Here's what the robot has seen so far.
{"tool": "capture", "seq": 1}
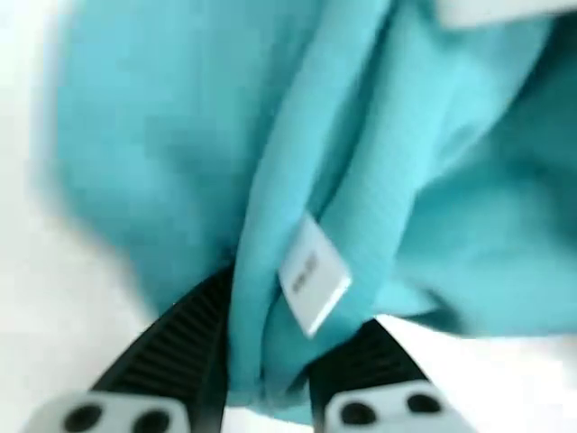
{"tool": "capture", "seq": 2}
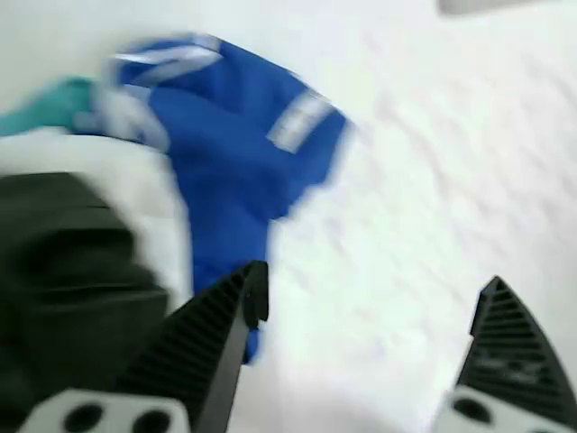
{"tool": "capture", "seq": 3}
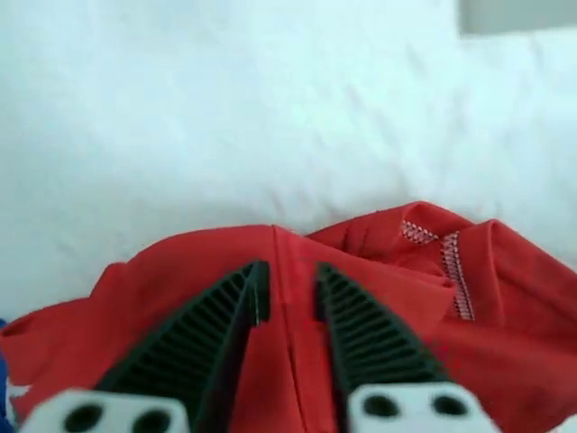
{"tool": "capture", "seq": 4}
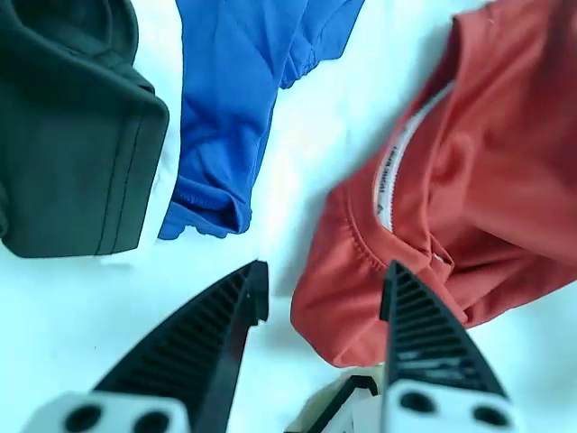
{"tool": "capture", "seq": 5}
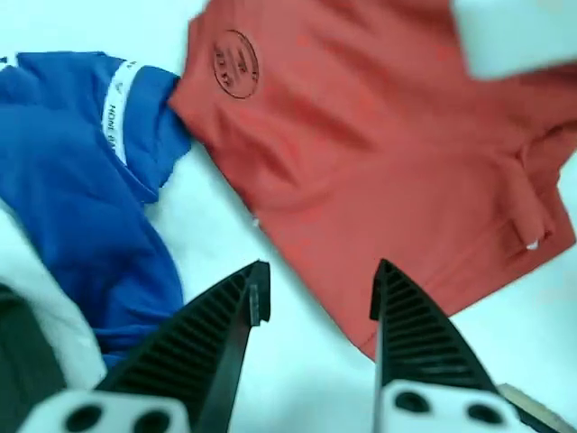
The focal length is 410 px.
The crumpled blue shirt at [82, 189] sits 18.9 centimeters from the camera.
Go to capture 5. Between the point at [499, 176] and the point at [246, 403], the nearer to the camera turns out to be the point at [499, 176].
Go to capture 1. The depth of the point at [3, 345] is 16.6 centimeters.
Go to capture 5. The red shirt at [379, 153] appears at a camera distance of 21.0 centimeters.
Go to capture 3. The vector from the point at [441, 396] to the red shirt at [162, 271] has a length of 10.1 centimeters.
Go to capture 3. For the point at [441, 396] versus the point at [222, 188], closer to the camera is the point at [441, 396].
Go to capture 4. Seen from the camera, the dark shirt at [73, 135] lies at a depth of 15.2 centimeters.
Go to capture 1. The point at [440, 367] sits 16.3 centimeters from the camera.
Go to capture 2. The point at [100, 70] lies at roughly 23.9 centimeters from the camera.
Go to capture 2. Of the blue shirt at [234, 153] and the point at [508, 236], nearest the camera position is the blue shirt at [234, 153].
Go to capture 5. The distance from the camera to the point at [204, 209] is 23.3 centimeters.
